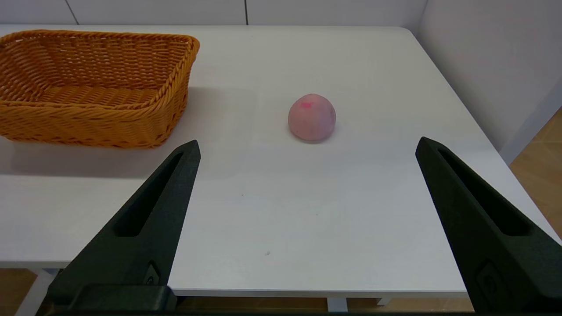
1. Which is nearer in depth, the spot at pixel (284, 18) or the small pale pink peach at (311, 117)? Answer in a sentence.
That would be the small pale pink peach at (311, 117).
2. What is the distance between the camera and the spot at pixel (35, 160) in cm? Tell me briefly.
Looks like 35 cm.
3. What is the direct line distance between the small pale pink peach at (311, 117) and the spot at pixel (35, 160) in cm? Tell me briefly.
Somewhere around 35 cm.
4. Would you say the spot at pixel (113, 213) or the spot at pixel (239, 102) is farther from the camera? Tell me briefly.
The spot at pixel (239, 102), by depth.
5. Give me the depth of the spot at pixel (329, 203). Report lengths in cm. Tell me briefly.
31 cm.
